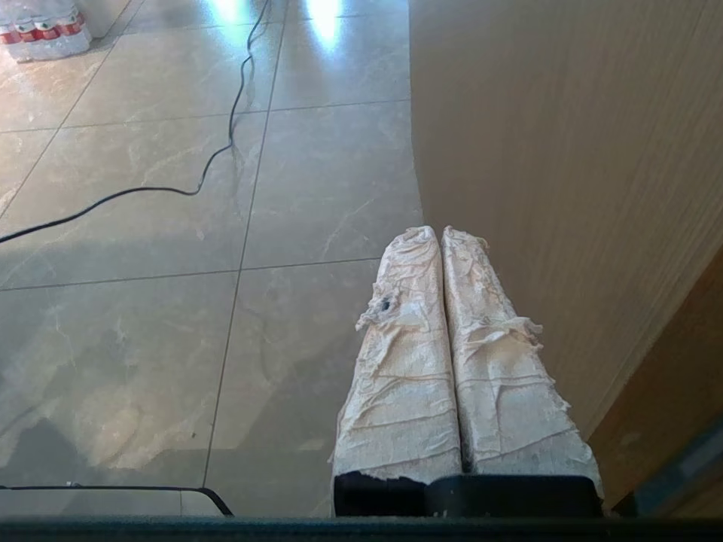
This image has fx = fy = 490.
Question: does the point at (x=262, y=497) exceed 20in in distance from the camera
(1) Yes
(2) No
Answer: 1

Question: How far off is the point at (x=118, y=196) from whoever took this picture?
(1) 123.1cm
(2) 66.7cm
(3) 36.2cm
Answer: 1

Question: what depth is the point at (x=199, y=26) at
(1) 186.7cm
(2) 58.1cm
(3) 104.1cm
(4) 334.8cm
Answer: 1

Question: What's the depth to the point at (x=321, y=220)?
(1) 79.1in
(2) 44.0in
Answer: 2

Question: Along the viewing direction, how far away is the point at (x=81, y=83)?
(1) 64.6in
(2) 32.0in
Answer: 1

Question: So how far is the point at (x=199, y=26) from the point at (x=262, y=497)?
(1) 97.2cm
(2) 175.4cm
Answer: 2

